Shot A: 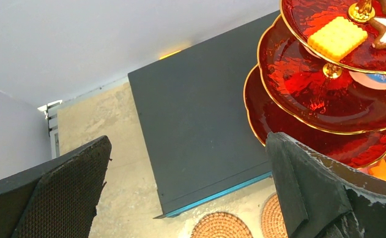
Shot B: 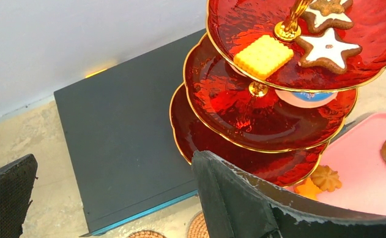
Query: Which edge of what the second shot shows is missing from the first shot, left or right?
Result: Right
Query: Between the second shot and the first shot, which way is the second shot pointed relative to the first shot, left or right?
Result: Right
